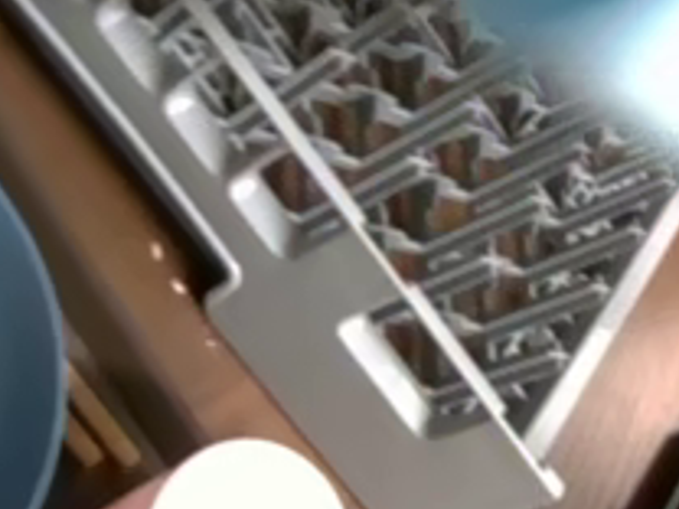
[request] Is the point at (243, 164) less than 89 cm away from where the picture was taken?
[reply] Yes.
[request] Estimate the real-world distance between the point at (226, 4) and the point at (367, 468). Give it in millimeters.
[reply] 226 mm.
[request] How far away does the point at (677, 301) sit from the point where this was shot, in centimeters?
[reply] 71.2 cm.
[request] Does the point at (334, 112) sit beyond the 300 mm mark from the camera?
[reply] Yes.
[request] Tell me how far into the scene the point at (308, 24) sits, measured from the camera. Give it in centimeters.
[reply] 54.7 cm.
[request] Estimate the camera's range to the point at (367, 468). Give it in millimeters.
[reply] 478 mm.
